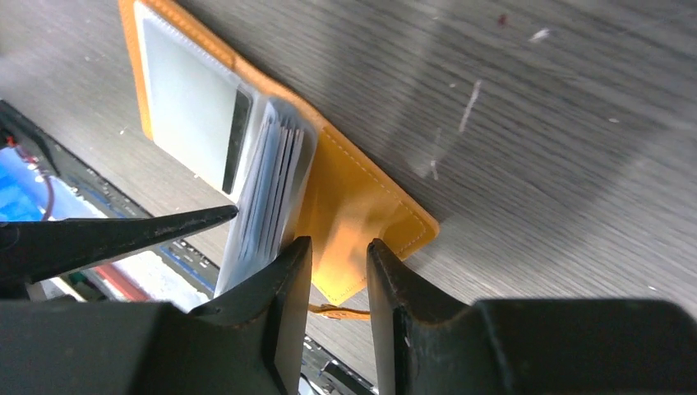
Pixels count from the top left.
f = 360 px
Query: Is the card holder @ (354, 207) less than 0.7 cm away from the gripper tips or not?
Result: No.
